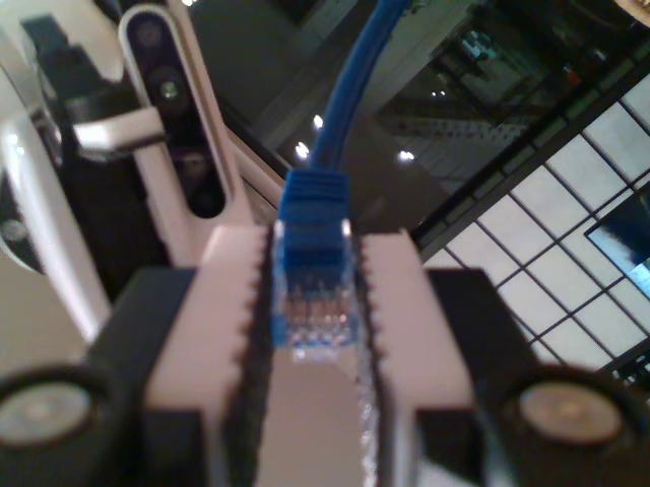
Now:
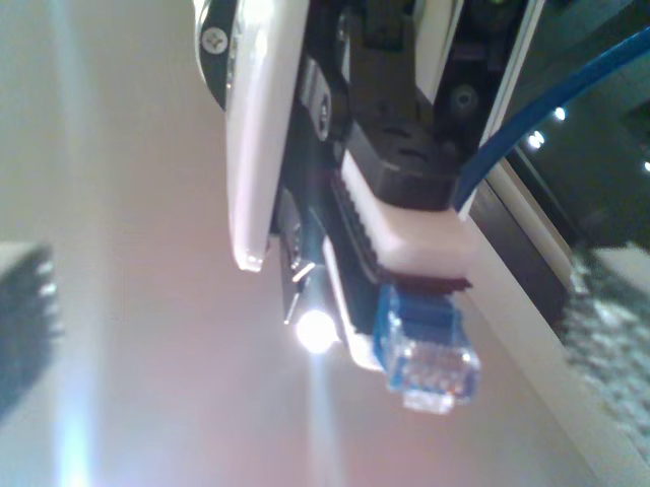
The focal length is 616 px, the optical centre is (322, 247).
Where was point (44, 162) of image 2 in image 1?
out of view
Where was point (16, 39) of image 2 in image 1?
out of view
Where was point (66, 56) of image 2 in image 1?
out of view
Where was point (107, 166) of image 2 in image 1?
out of view
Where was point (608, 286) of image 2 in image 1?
on the gripper
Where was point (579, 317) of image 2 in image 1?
moved
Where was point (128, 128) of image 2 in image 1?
out of view
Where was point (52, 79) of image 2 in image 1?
out of view
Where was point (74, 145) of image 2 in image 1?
out of view
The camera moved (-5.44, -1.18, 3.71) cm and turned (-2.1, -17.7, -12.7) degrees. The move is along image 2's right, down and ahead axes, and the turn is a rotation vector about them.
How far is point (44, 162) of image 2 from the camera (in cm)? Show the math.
Match in image 1: out of view, so can't triangulate
Estimated depth ≈ 59.4 cm
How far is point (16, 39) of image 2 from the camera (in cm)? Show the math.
Match in image 1: out of view, so can't triangulate
Estimated depth ≈ 61.9 cm
